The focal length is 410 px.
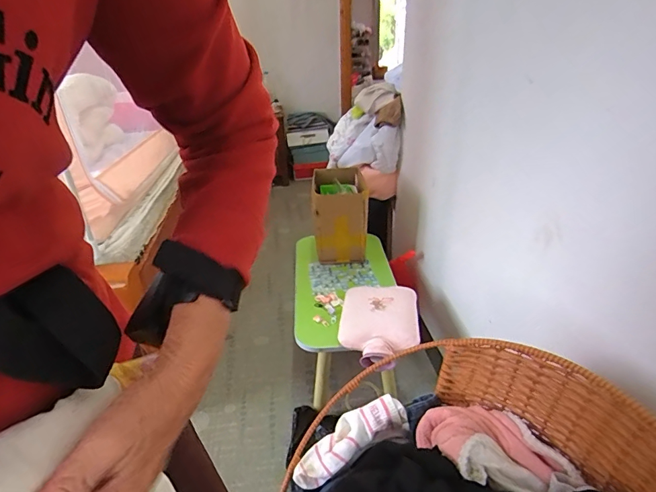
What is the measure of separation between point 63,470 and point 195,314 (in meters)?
0.107

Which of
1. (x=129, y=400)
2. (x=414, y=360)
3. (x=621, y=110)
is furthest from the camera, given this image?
(x=414, y=360)

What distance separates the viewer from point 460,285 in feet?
3.341

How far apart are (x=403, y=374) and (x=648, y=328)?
0.801 meters

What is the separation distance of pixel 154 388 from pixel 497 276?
2.547 feet

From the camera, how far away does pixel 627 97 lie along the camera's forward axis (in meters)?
0.347

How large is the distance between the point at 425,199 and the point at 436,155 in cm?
16.2

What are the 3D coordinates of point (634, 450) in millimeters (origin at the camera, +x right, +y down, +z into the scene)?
(328, 219, 457)

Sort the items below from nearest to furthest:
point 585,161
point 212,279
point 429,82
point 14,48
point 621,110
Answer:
1. point 14,48
2. point 212,279
3. point 621,110
4. point 585,161
5. point 429,82

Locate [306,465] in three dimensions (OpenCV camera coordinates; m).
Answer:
(-0.032, 0.321, 0.605)

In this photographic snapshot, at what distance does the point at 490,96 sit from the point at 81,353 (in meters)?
0.755

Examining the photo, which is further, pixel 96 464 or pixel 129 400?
pixel 129 400

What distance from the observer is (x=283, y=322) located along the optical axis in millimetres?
1512

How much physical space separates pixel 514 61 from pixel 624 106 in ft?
1.086

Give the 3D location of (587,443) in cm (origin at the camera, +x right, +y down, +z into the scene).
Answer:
(30.3, 23.2, 49.8)

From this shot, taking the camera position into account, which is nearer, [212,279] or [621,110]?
[212,279]

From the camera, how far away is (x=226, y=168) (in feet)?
1.025

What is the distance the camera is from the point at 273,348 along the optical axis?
138.5cm

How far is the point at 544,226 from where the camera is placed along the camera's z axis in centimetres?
69.2

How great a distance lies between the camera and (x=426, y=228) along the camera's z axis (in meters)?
1.222

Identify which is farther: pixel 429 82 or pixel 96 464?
pixel 429 82

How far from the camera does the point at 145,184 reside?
1.339 meters

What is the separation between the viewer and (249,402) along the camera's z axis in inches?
47.29
